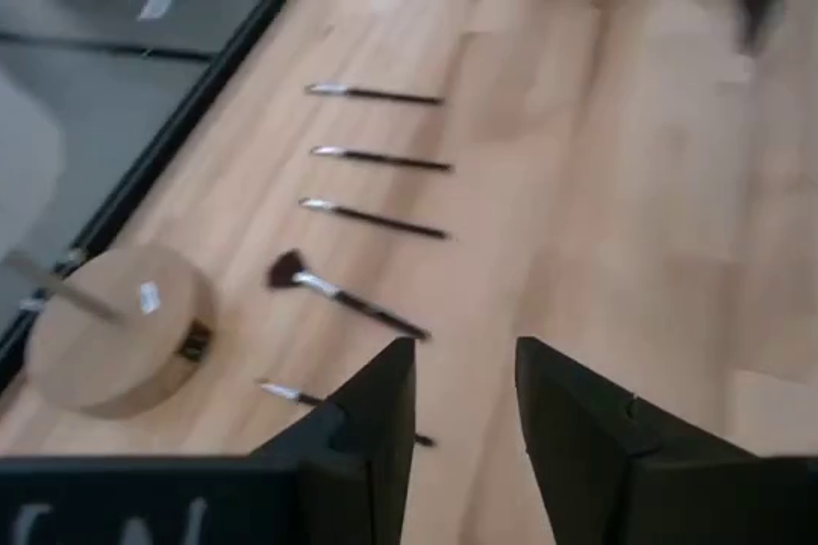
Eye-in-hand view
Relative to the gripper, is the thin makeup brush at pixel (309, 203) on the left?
Yes
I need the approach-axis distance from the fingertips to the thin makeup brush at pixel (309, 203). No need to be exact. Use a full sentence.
Along the tool axis, the thin makeup brush at pixel (309, 203) sits beyond the tool tip by 33 cm.
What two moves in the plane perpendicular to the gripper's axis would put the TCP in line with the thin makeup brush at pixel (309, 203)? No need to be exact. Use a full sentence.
The in-plane displacement from the gripper axis to the thin makeup brush at pixel (309, 203) amounts to 11 cm to the left and 3 cm down.
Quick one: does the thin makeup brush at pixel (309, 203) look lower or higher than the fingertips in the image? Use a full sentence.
The thin makeup brush at pixel (309, 203) is higher in the image.
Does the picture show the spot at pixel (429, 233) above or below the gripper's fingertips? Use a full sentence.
In the picture, the spot at pixel (429, 233) is above the gripper's fingertips.
